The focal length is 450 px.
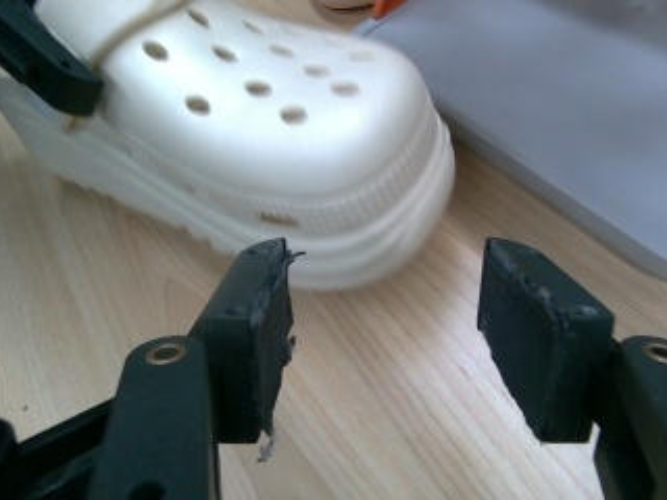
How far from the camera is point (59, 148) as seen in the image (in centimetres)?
21.6

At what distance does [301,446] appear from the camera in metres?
0.179

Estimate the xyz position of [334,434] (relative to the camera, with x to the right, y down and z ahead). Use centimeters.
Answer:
(0.1, 7.3, 17.8)

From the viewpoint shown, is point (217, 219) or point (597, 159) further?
point (597, 159)

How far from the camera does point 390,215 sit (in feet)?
0.497

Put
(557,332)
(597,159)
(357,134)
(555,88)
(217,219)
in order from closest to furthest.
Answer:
(557,332), (357,134), (217,219), (597,159), (555,88)

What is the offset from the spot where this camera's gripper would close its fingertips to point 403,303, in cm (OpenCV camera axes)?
(1.8, 1.7, 8.8)

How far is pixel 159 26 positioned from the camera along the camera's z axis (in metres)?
0.162

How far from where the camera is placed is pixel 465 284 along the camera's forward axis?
0.647 ft

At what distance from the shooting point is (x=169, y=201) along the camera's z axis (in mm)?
190

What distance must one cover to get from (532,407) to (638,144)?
17.8 centimetres

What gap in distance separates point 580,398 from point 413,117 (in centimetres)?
10.0

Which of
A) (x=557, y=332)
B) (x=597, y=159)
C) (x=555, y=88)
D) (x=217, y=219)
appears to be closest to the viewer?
(x=557, y=332)

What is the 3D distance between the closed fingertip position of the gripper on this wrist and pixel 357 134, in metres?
0.049

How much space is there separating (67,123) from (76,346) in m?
0.110

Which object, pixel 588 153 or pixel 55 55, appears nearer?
pixel 55 55

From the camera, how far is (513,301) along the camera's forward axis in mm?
85

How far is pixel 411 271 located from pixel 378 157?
80mm

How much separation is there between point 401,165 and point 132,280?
0.551ft

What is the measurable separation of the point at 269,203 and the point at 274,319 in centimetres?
7.6

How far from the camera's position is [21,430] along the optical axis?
213 millimetres

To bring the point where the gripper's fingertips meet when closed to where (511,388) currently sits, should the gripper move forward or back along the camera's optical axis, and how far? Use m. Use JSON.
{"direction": "back", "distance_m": 0.025}

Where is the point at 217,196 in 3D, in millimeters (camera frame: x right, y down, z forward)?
(-41, -19, 162)

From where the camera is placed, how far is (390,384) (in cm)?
18.3

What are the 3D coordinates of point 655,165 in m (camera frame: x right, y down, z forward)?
(0.142, -0.037, 0.193)

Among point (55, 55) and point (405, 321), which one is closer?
point (55, 55)

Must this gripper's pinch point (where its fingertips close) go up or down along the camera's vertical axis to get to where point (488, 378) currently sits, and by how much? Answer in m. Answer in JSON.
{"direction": "down", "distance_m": 0.044}
